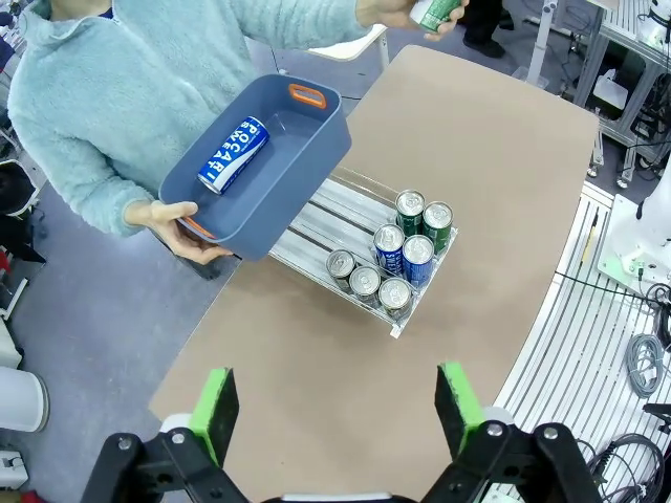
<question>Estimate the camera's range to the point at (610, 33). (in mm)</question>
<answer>1116 millimetres</answer>
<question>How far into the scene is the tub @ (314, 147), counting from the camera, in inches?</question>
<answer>21.7 inches</answer>
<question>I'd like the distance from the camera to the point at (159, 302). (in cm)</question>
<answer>183.9 centimetres</answer>
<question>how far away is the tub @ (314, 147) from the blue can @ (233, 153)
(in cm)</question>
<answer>16.4 centimetres</answer>
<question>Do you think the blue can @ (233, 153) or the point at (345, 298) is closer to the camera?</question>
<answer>the blue can @ (233, 153)</answer>
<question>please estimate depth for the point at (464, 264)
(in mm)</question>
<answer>722 millimetres</answer>
